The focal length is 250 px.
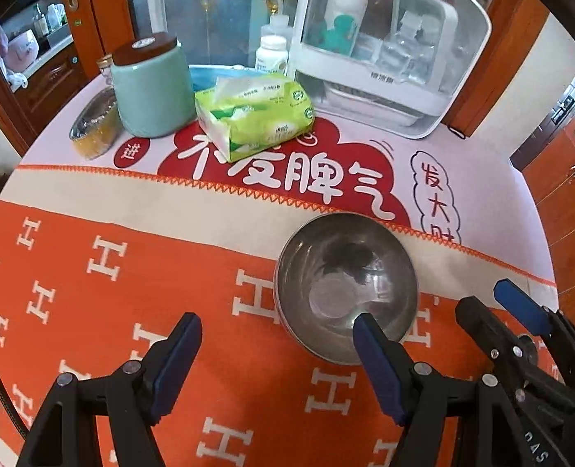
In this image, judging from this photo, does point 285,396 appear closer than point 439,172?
Yes

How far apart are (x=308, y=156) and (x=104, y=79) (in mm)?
509

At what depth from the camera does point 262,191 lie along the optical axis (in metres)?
0.28

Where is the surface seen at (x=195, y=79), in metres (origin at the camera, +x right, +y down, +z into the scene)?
(-0.133, -0.236, 0.314)

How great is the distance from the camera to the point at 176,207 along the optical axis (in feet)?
0.84

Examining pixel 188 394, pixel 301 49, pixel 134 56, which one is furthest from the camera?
pixel 301 49

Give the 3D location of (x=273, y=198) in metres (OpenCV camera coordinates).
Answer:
(-0.015, -0.039, 0.278)

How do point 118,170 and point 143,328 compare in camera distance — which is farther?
point 118,170

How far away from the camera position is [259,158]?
30.6cm

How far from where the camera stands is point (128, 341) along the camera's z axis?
0.19 m

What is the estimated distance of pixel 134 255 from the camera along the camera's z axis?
0.23 meters

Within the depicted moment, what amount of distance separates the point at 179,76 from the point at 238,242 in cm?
22.6

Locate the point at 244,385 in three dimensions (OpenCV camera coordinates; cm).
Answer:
(-3.6, 13.1, 18.9)

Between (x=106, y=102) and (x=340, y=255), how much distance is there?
15.59 inches

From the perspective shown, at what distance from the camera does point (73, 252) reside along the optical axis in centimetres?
21.4

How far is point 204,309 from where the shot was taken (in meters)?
0.21

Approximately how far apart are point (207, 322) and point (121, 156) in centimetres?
25.7

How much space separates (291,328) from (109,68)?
590 mm

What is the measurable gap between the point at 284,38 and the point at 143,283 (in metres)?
0.38

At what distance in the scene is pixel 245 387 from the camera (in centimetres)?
18.8

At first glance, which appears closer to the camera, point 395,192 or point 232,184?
point 232,184

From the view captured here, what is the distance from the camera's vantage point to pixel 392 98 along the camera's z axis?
297 millimetres

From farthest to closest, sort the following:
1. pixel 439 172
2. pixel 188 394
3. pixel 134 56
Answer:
pixel 439 172 > pixel 134 56 > pixel 188 394
